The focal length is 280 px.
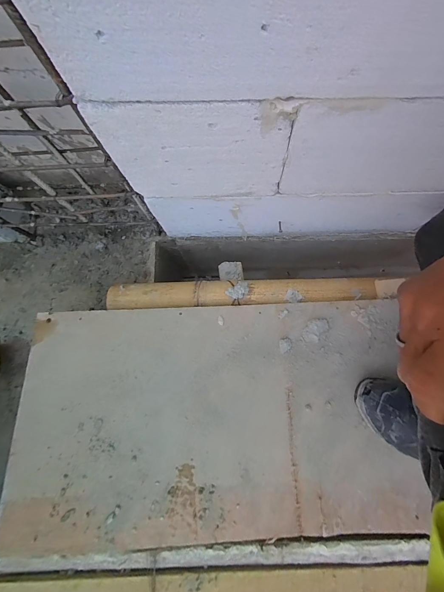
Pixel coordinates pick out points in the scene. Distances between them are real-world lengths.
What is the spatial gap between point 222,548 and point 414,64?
718 mm

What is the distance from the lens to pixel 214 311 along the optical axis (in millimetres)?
566

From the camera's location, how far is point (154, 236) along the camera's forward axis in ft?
2.27

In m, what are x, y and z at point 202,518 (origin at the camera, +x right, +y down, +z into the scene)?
(-0.027, 0.357, 0.519)

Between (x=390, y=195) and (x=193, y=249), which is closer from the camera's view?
(x=390, y=195)

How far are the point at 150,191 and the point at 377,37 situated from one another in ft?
1.20

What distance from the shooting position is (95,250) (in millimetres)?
696

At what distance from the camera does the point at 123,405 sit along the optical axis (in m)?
0.55

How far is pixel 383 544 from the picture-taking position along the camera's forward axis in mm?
516

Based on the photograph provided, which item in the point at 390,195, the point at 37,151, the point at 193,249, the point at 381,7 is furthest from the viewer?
the point at 193,249

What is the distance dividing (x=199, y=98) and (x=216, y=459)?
1.804 feet

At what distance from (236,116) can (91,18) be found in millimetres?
151

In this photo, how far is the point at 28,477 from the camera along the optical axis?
53.6 cm

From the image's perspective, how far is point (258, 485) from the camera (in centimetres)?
52.7

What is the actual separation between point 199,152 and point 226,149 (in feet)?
0.12

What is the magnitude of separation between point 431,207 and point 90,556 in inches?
33.98

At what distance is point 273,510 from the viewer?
0.52 m

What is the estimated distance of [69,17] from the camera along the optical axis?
19.6cm

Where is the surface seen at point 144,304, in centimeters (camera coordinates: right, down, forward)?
(-15.6, 0.7, 59.7)

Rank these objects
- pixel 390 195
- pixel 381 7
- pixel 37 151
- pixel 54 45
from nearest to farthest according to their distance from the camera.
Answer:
pixel 381 7
pixel 54 45
pixel 390 195
pixel 37 151

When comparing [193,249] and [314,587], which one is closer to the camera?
[314,587]

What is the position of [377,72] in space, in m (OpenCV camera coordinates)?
(0.152, -0.220, 0.229)

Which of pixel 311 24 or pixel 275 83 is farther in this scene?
pixel 275 83
